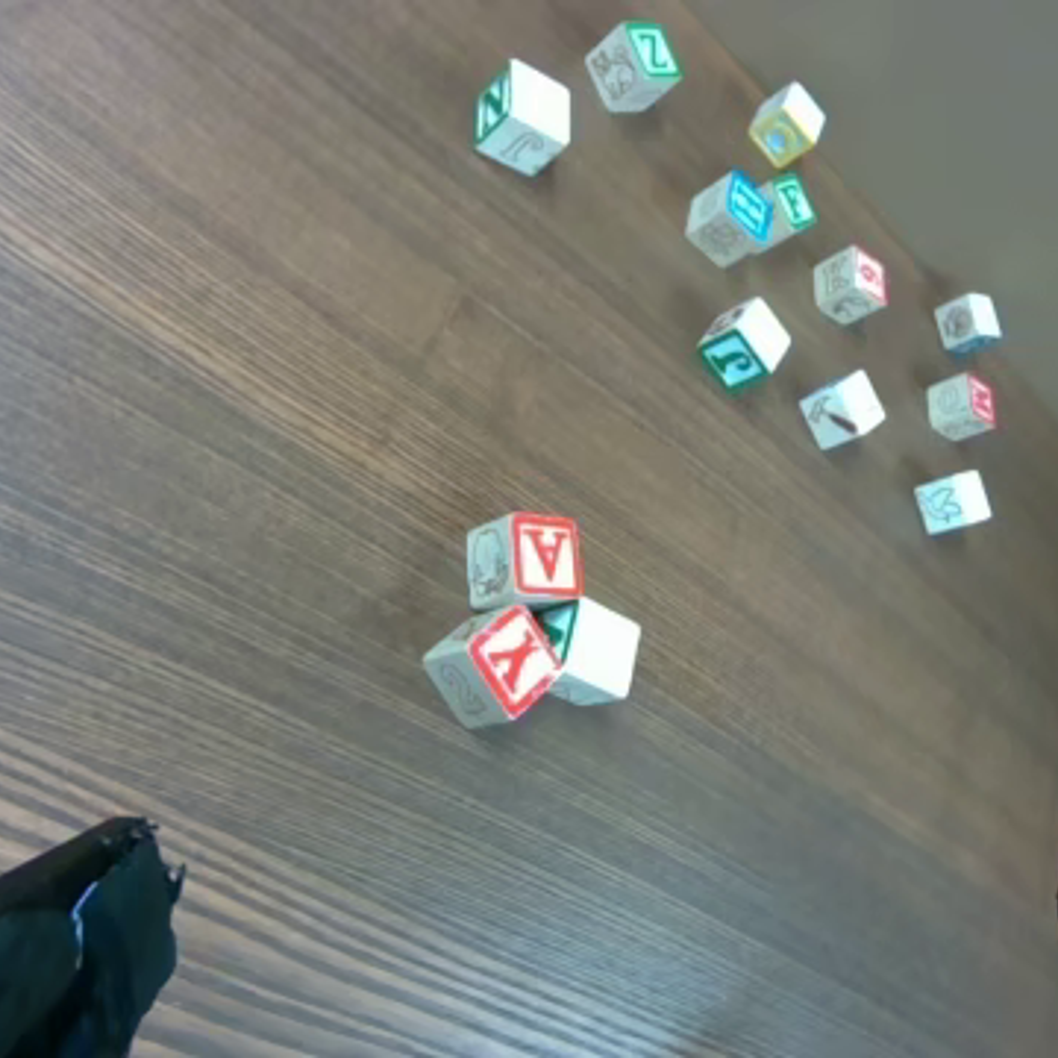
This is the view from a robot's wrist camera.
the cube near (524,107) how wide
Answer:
41 millimetres wide.
